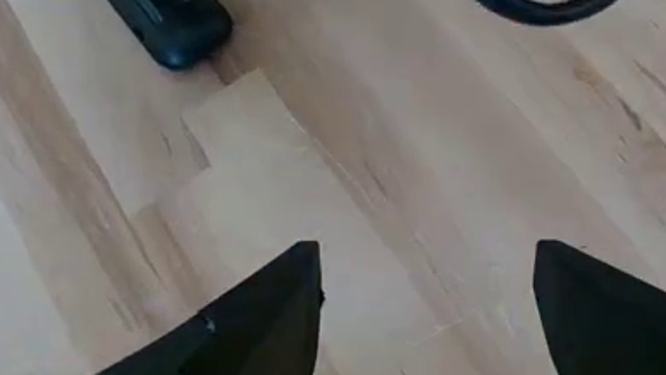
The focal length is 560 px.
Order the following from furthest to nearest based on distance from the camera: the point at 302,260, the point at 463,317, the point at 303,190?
the point at 303,190
the point at 463,317
the point at 302,260

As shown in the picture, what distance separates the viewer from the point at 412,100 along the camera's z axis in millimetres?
258

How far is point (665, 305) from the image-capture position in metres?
0.073

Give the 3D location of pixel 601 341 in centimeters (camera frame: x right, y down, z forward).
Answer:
(3.9, 2.2, 7.9)

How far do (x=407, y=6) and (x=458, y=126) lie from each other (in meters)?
0.070

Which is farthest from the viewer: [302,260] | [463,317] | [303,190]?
[303,190]

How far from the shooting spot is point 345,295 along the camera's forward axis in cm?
23.4

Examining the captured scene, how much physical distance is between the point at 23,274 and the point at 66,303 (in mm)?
25

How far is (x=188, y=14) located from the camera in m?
0.271

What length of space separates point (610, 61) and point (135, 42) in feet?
0.762

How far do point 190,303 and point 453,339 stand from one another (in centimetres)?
11.0

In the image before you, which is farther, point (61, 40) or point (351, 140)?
point (61, 40)

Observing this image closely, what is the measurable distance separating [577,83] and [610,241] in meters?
0.076

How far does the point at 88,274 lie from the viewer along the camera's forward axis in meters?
0.252

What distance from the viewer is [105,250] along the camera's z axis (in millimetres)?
254

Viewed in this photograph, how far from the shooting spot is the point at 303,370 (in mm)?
90

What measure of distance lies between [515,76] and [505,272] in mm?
93

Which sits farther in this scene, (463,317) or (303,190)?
(303,190)

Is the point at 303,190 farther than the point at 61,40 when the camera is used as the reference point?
No

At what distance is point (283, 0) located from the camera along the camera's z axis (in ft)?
0.932

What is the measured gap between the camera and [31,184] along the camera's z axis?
0.269m

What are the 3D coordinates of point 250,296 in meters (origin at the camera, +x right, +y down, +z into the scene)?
(-0.011, 0.015, 0.080)

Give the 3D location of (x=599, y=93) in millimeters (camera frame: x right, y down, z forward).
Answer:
(123, -43, 246)
